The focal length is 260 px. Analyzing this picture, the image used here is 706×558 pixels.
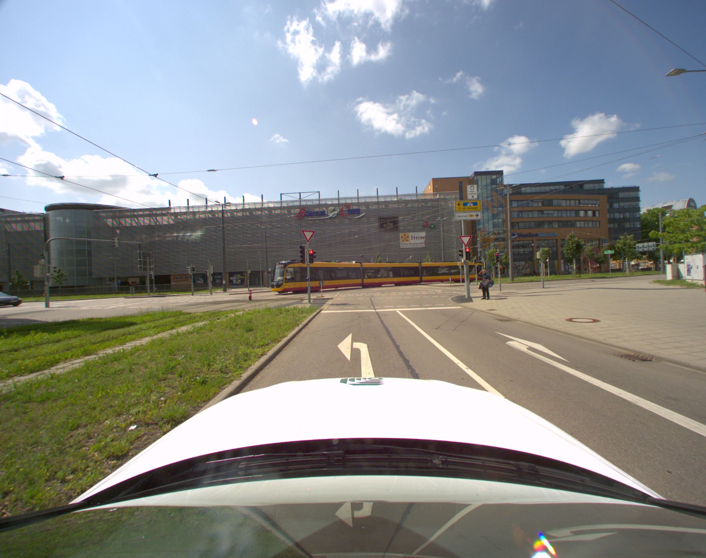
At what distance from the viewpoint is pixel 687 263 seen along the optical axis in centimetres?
1622

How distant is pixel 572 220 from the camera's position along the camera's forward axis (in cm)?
7739

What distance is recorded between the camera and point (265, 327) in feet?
25.6

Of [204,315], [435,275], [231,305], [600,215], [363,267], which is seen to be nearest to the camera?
[204,315]

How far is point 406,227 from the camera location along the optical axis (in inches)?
2803

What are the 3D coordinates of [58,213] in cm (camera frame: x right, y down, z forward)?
(-8364, -1752, 7370)

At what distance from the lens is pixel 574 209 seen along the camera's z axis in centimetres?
7738

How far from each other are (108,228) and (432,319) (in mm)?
102519

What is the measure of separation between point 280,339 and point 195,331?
3.17 metres

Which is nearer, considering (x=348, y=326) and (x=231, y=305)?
(x=348, y=326)

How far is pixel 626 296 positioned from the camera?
12033mm

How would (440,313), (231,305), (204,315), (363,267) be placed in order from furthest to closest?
(363,267)
(231,305)
(204,315)
(440,313)

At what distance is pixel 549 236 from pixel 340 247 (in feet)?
199

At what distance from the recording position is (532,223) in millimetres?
76088

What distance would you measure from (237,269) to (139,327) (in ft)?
229

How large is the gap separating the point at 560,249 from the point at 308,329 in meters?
92.2

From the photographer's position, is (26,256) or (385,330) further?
(26,256)

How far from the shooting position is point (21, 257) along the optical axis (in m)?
76.3

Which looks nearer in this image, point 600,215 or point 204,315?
point 204,315

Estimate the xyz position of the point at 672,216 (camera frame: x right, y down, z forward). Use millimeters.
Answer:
(24313, -4680, 20428)

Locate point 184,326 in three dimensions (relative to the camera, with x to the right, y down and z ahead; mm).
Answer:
(-5872, 1640, 8953)

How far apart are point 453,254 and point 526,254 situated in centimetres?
2366

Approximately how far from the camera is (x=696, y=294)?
11381 mm
